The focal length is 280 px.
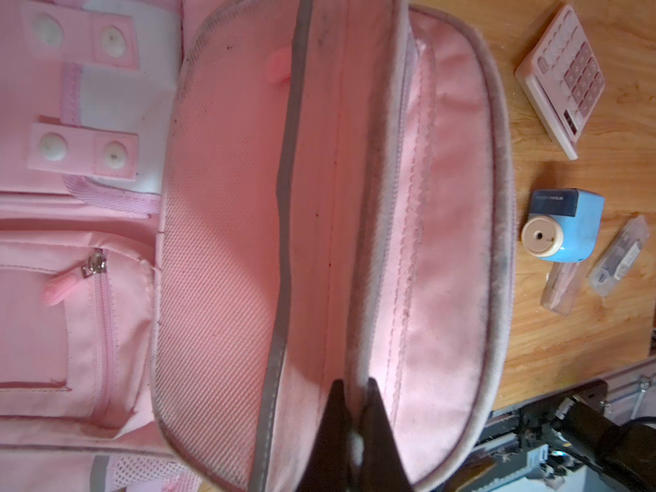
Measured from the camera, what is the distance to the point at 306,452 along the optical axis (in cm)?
11.6

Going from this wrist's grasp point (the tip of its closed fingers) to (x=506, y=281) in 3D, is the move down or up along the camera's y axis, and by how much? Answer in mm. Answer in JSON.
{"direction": "up", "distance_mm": 36}

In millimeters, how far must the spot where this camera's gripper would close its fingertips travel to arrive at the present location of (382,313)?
30

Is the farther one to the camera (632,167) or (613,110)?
(632,167)

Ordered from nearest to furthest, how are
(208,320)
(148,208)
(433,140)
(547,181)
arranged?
(433,140), (208,320), (148,208), (547,181)

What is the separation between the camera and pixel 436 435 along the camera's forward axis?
0.354 feet

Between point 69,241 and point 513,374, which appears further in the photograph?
point 513,374

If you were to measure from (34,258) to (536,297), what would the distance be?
1.768ft

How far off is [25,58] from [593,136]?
1.940 feet

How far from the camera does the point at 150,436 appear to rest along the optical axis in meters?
0.23

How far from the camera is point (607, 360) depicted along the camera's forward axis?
450 mm

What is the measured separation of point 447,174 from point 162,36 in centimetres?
20.7

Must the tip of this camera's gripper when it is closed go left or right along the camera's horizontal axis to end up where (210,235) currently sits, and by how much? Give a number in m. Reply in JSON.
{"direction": "left", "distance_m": 0.082}

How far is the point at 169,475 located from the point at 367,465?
257mm

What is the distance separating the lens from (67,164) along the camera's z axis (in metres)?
0.19

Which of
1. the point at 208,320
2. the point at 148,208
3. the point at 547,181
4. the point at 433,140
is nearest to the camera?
the point at 433,140

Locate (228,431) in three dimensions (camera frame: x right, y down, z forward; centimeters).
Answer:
(-5.0, 8.9, 15.2)

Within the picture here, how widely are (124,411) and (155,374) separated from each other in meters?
0.08

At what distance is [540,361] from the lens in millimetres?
403

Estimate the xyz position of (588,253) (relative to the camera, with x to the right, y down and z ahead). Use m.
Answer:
(0.325, 0.010, 0.316)

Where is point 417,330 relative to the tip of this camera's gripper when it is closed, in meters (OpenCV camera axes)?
(0.028, -0.017, 0.011)

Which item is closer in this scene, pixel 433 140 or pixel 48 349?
pixel 433 140

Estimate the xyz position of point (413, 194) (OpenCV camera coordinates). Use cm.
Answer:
(3.2, -1.8, 9.8)

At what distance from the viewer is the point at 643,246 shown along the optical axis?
403 millimetres

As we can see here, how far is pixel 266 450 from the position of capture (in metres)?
0.14

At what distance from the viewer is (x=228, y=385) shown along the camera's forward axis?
0.16 meters

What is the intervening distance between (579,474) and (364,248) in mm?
716
